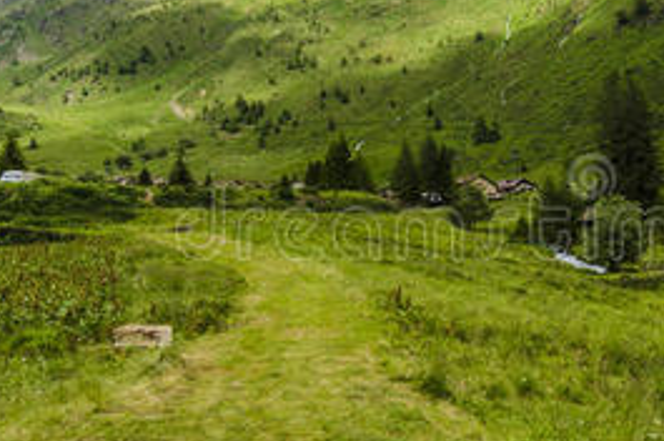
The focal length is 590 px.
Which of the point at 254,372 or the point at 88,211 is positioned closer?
the point at 254,372

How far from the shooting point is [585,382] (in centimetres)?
1896

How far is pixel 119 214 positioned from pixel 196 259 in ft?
85.2

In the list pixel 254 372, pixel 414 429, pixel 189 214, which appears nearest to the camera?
pixel 414 429

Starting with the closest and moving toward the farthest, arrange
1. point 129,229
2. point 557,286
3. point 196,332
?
point 196,332, point 557,286, point 129,229

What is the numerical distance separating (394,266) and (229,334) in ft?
63.4

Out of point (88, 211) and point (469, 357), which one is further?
point (88, 211)

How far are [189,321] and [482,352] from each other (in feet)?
35.2

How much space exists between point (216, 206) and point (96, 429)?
70235 millimetres

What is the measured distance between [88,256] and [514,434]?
2428 cm

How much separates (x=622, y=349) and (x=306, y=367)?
43.9ft

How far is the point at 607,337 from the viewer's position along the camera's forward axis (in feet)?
80.6

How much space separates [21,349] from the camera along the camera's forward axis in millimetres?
19377

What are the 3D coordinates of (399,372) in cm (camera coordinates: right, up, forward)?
(227, -466, 1828)

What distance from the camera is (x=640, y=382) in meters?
19.3

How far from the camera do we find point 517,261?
51362 mm

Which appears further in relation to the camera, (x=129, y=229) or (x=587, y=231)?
(x=587, y=231)

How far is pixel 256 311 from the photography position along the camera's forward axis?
2607cm

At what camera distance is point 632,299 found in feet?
135

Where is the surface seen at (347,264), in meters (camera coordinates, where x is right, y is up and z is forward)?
(1.45, -2.85, 38.93)

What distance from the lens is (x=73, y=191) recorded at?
60593mm

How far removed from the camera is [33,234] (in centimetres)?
3998

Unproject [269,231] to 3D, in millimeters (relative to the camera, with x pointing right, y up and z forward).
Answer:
(-4548, -1005, 53763)
